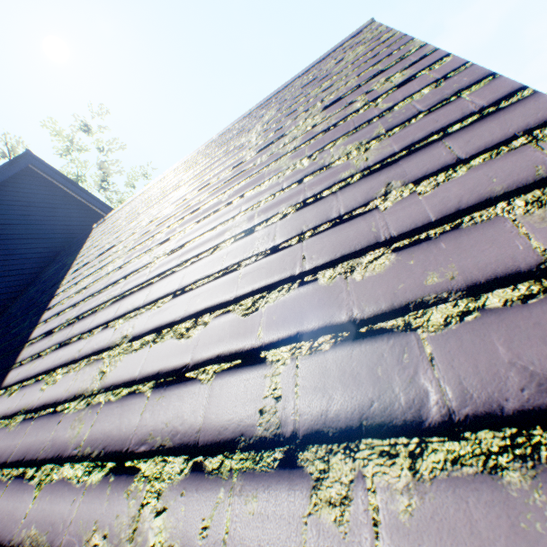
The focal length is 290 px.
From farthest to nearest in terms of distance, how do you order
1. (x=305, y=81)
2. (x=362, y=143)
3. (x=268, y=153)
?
1. (x=305, y=81)
2. (x=268, y=153)
3. (x=362, y=143)

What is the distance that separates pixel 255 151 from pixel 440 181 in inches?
102

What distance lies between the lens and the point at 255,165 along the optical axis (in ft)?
10.0

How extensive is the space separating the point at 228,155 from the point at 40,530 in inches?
162

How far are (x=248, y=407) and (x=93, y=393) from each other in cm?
129

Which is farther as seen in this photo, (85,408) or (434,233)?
(85,408)

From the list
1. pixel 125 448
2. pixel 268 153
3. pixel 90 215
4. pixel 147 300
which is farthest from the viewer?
pixel 90 215

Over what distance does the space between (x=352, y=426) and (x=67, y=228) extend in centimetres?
1191

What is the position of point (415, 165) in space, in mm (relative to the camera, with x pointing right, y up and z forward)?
(703, 535, 1440)

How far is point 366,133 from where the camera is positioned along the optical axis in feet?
6.59

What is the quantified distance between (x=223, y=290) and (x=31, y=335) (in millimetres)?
3699

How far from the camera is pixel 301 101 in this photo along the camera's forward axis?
150 inches

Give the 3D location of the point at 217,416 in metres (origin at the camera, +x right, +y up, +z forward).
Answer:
(-0.22, -0.54, 1.10)

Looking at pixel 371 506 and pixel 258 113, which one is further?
pixel 258 113

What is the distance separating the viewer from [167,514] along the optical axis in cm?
95

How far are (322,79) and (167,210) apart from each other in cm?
282

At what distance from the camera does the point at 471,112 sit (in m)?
1.46

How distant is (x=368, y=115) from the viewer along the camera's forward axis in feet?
7.22

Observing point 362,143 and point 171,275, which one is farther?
point 171,275

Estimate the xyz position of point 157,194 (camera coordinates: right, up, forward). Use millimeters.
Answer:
(-2260, 1537, 5571)

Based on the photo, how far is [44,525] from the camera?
1238 mm

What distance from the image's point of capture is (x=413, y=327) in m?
0.89

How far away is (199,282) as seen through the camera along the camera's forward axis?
6.43 feet
